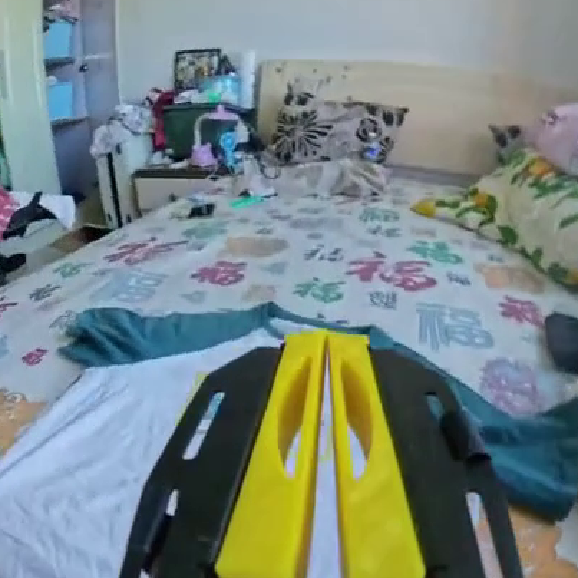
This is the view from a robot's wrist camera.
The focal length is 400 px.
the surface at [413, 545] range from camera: 2.2 inches
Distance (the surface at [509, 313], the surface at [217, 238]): 27.4 inches
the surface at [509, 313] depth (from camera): 26.5 inches
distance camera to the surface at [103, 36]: 85.9 inches
